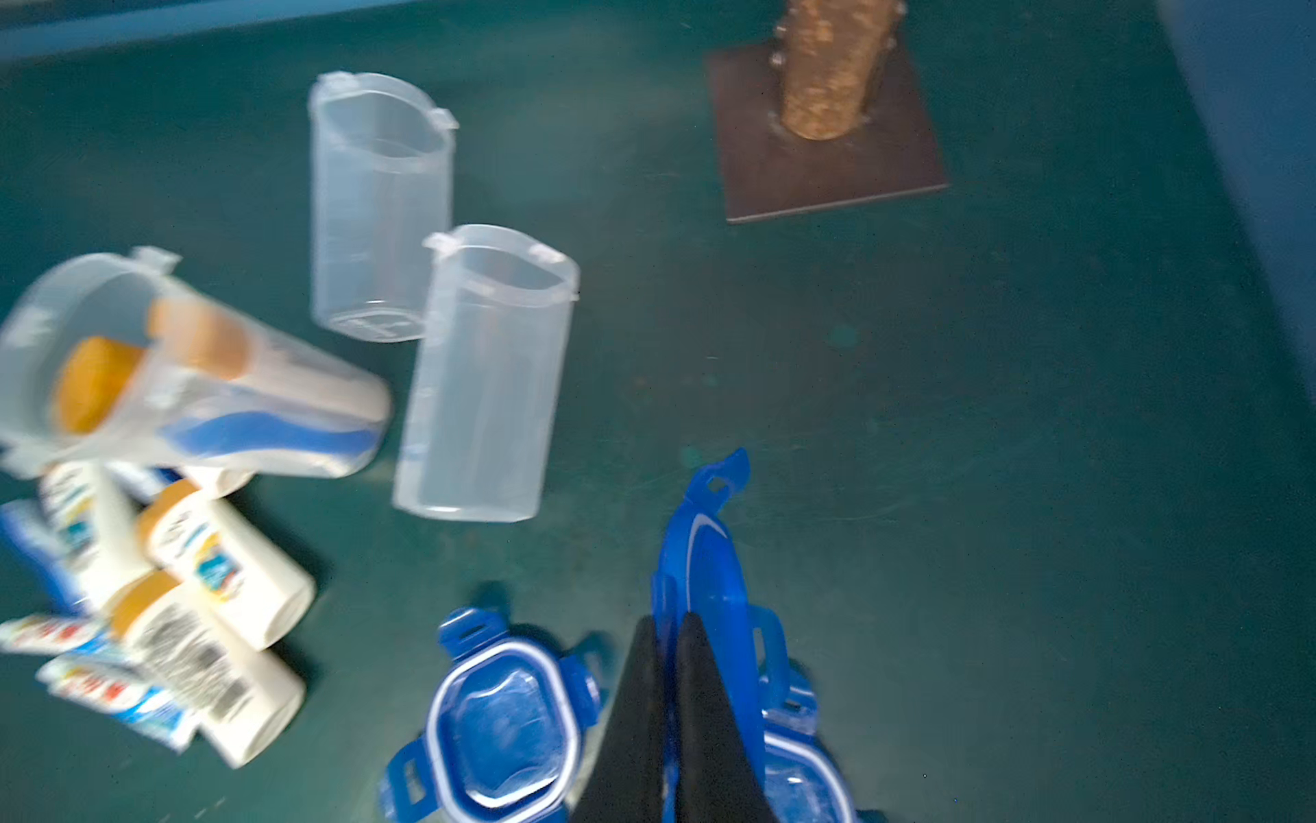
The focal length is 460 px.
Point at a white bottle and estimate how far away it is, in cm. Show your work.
Position in the image: (199, 538)
Opposite edges: (155, 501), (295, 623)
Size in pixels = √((295 - 155)² + (623 - 501)²) = 186 px
True size ≈ 12.0 cm
Distance from the camera = focal length · true size / size in pixels = 460 · 12.0 / 186 = 29.7 cm
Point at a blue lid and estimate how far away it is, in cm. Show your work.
Position in the image: (491, 764)
Opposite edges: (429, 711), (577, 767)
Size in pixels = √((577 - 429)² + (767 - 711)²) = 158 px
True size ≈ 8.6 cm
Distance from the camera = focal length · true size / size in pixels = 460 · 8.6 / 158 = 25.0 cm
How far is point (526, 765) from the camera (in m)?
0.245
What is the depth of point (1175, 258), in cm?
28.2
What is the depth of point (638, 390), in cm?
29.8
